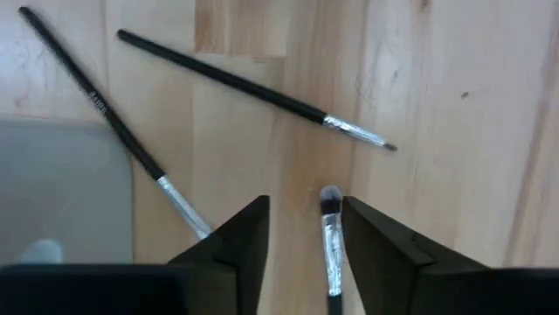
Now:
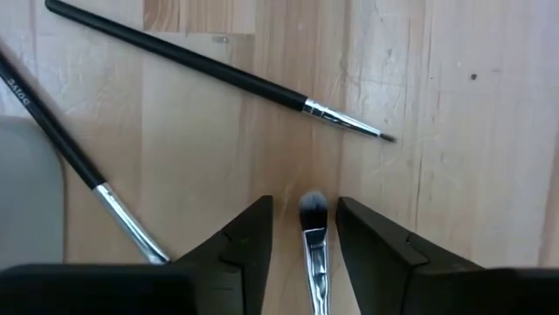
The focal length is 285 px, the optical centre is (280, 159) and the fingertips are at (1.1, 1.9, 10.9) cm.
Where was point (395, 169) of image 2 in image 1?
[396, 171]
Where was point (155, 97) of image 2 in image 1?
[203, 109]
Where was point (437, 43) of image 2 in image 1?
[435, 68]
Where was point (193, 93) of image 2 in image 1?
[234, 106]
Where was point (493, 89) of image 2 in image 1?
[479, 106]
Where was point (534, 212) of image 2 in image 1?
[507, 206]
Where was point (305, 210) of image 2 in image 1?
[324, 199]
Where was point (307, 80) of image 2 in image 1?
[327, 97]
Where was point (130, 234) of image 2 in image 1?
[184, 215]
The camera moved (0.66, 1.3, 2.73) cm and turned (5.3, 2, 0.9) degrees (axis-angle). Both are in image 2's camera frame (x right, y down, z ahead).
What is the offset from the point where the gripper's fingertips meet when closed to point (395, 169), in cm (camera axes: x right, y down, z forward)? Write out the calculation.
Match in image 1: (396, 171)
Lens distortion: small
Corrected for the turn = (396, 171) rotated by (-5.3, -2, -0.9) degrees = (386, 196)
Disparity in y = 196 - 169 = 27 px
Pixels from centre = 196 - 159 = 37 px
Depth = (focal length * move down - pixels from centre * move ahead) / disparity = (285 * 1.3 - 37 * 2.73) / 27 = (370.5 - 101.01) / 27 = 269.49 / 27 = 10.0 cm
Right of the camera = (x - centre x) * depth / focal length = (395 - 280) * 10.0 / 285 = 4.0 cm
Down from the camera = (y - centre y) * depth / focal length = (169 - 159) * 10.0 / 285 = 0.4 cm
From the fingertips = (right, down, depth) - fingertips = (4.0, 0.4, 10.0) - (1.1, 1.9, 10.9) = (2.9, -1.5, -0.9) cm
Would the fingertips close on that exact spot? maybe
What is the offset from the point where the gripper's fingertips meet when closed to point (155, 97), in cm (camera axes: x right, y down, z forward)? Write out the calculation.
Match in image 1: (203, 109)
Lens distortion: small
Corrected for the turn = (203, 109) rotated by (-5.3, -2, -0.9) degrees = (193, 137)
Disparity in y = 137 - 97 = 40 px
Pixels from centre = 137 - 159 = -22 px
Depth = (focal length * move down - pixels from centre * move ahead) / disparity = (285 * 1.3 - (-22) * 2.73) / 40 = (370.5 - (-60.06)) / 40 = 430.56 / 40 = 10.8 cm
Right of the camera = (x - centre x) * depth / focal length = (155 - 280) * 10.8 / 285 = -4.7 cm
Down from the camera = (y - centre y) * depth / focal length = (97 - 159) * 10.8 / 285 = -2.3 cm
From the fingertips = (right, down, depth) - fingertips = (-4.7, -2.3, 10.8) - (1.1, 1.9, 10.9) = (-5.8, -4.2, -0.1) cm
Would the fingertips close on that exact spot? no
